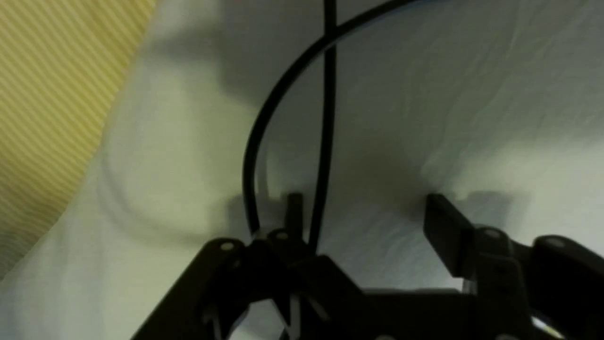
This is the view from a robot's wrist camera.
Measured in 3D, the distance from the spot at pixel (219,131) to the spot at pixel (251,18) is 50 mm.
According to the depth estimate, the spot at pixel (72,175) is 328 mm from the camera.
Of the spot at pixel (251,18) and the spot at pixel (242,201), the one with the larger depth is the spot at pixel (242,201).
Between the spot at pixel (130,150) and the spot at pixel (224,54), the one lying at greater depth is the spot at pixel (130,150).
